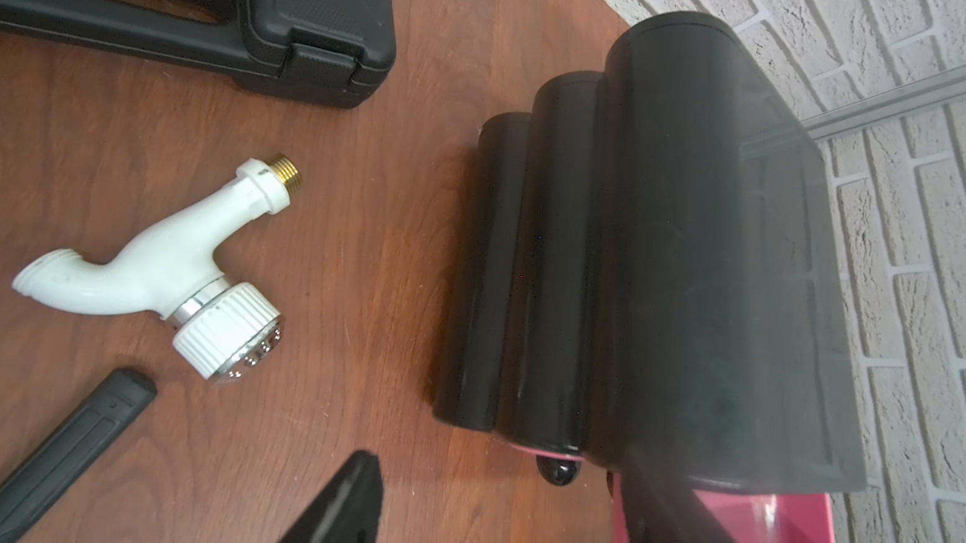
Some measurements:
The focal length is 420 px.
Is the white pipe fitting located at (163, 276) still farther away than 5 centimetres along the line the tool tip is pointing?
yep
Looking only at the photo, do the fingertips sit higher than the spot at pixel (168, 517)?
Yep.
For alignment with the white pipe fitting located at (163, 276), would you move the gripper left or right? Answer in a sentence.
The lateral correction needed for the white pipe fitting located at (163, 276) is to the left.
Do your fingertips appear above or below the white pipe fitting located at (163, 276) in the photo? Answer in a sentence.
The fingertips appear below the white pipe fitting located at (163, 276) in the photo.
